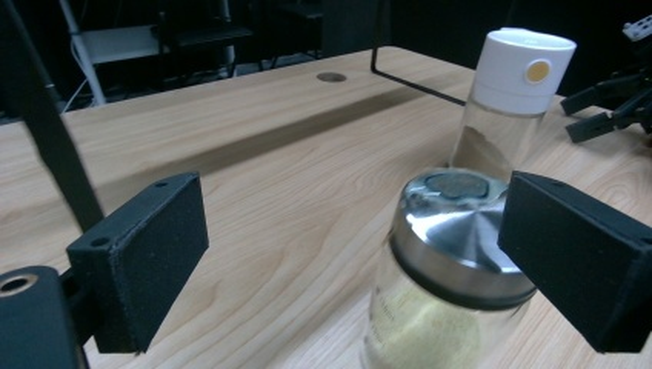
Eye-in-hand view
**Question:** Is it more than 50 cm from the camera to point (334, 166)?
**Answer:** no

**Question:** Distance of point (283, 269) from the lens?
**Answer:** Roughly 26.9 cm.

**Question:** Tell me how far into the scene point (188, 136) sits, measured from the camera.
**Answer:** 43.1 cm.

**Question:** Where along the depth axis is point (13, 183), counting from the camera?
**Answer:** Close to 34.4 cm.

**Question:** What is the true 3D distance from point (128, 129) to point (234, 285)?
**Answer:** Close to 30.2 cm.

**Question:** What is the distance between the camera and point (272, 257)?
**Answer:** That's 27.7 cm.

